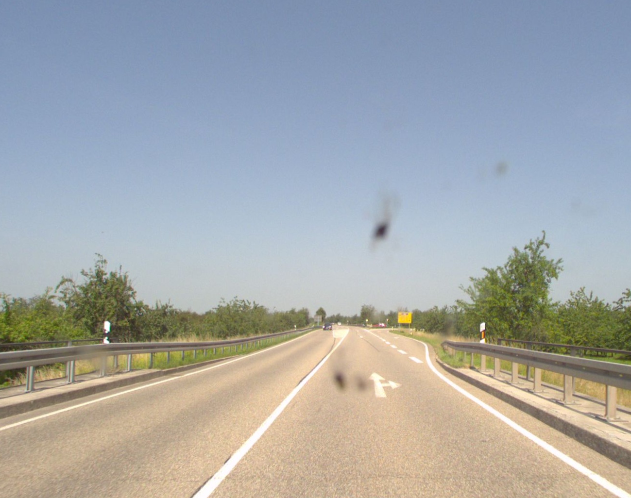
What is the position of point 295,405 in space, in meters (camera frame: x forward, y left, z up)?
(8.14, 0.34, -2.75)

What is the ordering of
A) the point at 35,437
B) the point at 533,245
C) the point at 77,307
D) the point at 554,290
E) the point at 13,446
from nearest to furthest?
the point at 13,446, the point at 35,437, the point at 554,290, the point at 533,245, the point at 77,307

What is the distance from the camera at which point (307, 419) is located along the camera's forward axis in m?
7.05

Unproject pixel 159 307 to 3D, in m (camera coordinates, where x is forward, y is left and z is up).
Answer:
(39.87, 12.77, -4.96)

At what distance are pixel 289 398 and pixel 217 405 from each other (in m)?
1.38

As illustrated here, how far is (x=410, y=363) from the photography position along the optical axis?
16.5 metres

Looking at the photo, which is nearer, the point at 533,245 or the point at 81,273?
the point at 533,245

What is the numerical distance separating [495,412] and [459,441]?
207cm

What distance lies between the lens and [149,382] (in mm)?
11955

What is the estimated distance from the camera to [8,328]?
1968 centimetres

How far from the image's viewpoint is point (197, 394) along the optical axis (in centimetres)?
962

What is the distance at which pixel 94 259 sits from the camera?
31187mm

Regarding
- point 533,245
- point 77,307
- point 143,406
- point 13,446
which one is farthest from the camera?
point 77,307

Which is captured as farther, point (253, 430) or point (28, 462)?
point (253, 430)

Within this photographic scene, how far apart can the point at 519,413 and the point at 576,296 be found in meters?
43.1

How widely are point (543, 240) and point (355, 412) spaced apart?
2017cm

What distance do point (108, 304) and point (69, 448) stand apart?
2420 cm

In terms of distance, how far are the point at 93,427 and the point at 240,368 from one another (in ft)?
29.0

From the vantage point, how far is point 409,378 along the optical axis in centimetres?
1192

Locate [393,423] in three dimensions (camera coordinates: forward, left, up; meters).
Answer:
(6.59, -1.17, -2.53)

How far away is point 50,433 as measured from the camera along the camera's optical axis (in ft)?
21.7

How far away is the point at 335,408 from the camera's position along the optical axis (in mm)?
7835
